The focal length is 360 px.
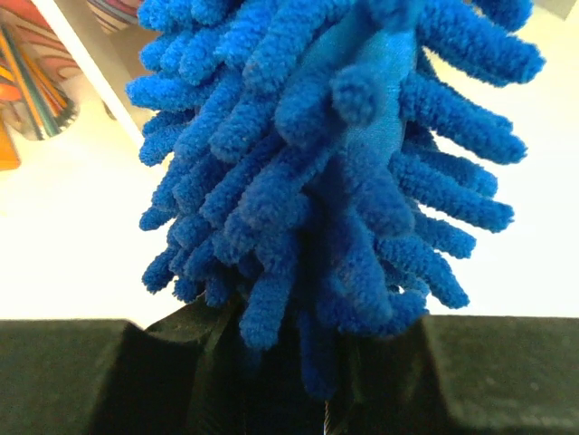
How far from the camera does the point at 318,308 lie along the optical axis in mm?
73

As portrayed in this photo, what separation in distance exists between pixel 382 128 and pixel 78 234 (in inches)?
15.95

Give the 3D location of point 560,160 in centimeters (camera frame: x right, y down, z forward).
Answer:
(27.7, -5.7, 35.9)

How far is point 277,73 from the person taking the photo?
2.47 inches

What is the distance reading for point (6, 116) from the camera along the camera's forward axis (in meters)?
0.466

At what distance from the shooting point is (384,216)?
62mm

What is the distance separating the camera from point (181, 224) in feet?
0.270

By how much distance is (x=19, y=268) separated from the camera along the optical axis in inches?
14.68

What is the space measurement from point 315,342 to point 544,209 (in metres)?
0.350

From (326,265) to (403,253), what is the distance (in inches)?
0.71

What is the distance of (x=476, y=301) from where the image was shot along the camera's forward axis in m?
0.295

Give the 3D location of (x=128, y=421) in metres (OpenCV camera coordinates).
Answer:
(-0.016, 0.020, 0.035)

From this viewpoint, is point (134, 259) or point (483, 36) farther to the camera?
point (134, 259)

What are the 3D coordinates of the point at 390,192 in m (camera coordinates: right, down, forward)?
(0.018, -0.004, 0.063)

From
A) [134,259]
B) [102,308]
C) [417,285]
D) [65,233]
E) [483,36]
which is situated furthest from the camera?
[65,233]

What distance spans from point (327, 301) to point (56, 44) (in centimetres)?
62.7

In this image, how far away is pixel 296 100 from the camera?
6.2 centimetres

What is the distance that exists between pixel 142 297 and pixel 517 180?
15.20 inches

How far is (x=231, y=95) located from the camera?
0.072 metres

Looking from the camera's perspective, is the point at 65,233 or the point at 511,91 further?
the point at 511,91

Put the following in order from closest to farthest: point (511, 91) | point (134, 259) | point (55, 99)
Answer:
point (134, 259) → point (511, 91) → point (55, 99)

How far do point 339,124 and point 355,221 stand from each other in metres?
0.018

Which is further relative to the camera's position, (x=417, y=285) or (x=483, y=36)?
(x=417, y=285)
